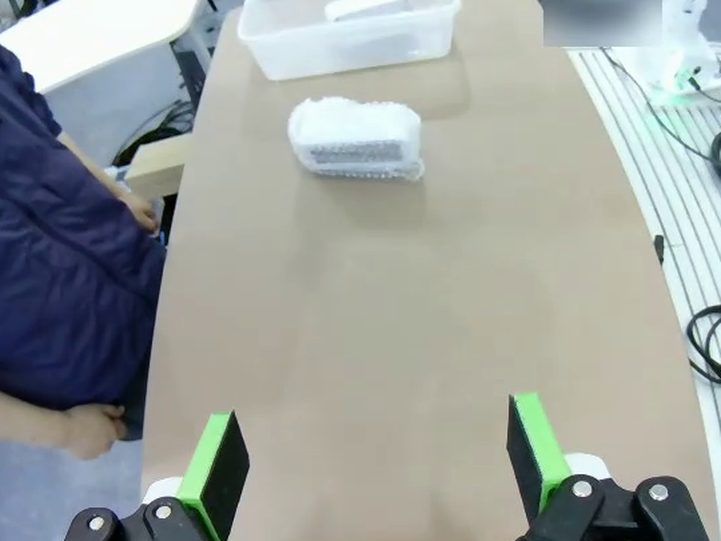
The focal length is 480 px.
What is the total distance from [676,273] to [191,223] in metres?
0.69

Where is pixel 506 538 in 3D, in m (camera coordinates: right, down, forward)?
(0.133, 0.246, 0.384)

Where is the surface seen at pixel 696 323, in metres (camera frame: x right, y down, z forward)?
(0.473, 0.073, 0.567)

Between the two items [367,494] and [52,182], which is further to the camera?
[52,182]

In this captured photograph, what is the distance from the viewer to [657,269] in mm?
484

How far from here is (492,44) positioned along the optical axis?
69.9cm

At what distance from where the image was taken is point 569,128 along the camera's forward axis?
23.49 inches

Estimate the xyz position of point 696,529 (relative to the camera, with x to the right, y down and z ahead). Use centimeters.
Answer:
(6.6, 5.1, 6.9)

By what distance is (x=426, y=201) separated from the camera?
0.57 meters

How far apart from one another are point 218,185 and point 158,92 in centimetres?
201.2

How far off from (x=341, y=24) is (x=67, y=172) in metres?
0.42

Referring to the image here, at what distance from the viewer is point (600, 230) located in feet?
1.70

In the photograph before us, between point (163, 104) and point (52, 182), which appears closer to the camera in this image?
point (52, 182)

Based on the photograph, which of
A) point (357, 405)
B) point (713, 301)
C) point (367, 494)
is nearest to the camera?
point (367, 494)

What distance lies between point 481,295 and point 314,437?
0.23 meters

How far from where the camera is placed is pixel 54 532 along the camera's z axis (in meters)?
1.33

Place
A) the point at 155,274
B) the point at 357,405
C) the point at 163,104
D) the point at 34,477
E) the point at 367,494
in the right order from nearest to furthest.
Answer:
the point at 367,494 < the point at 357,405 < the point at 155,274 < the point at 34,477 < the point at 163,104

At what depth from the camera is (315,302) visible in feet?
1.74

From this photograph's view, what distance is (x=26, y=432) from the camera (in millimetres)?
527

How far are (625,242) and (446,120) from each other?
0.932ft

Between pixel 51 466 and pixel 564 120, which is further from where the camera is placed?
pixel 51 466

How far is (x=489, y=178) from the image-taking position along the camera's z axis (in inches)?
22.65

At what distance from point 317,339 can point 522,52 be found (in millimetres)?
543
